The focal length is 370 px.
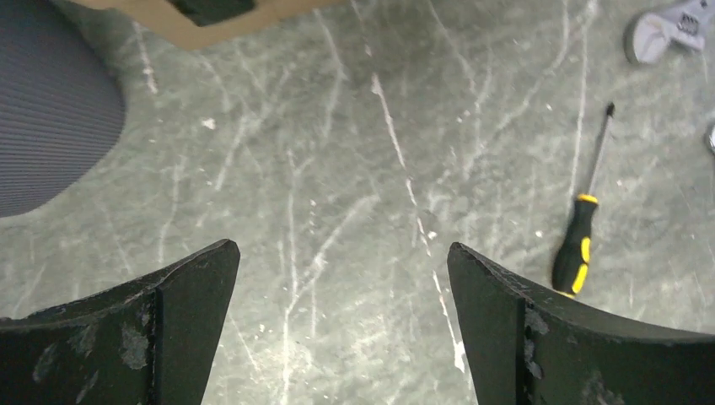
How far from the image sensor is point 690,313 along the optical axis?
380mm

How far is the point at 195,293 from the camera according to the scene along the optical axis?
0.11 metres

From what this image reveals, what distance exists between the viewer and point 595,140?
37.2 cm

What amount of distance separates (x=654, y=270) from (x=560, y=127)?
18.1 centimetres

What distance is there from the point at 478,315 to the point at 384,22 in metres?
0.34

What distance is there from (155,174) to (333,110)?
0.20 m

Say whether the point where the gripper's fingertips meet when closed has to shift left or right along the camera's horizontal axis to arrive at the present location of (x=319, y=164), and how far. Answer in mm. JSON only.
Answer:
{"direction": "left", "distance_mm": 33}

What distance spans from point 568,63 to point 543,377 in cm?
38.9

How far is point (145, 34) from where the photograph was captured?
0.37 meters

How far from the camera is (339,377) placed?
389mm

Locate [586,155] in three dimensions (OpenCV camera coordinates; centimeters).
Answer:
(23.8, -5.1, 37.3)

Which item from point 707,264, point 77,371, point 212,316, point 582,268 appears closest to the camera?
point 77,371

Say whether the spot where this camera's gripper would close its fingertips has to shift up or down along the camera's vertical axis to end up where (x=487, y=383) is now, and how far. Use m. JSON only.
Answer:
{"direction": "down", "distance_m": 0.034}

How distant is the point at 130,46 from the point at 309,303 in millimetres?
326

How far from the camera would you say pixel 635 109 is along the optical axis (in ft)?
1.22

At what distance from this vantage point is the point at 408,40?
1.215 feet

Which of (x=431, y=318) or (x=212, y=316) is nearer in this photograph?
(x=212, y=316)

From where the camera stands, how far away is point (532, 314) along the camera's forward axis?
8.0 cm

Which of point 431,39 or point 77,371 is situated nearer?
point 77,371

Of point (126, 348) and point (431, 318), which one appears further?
point (431, 318)

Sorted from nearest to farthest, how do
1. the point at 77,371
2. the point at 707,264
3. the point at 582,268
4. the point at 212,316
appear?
the point at 77,371 < the point at 212,316 < the point at 582,268 < the point at 707,264

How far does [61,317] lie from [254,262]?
0.32 metres

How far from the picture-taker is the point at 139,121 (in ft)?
1.24

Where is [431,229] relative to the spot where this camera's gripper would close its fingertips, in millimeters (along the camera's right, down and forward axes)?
(84, 8, 230)

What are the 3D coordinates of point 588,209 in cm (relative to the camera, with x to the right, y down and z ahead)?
(22.9, 0.5, 35.7)

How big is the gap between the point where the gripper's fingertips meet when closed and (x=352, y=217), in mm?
231

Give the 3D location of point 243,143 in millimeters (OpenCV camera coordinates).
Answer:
(-118, -64, 378)
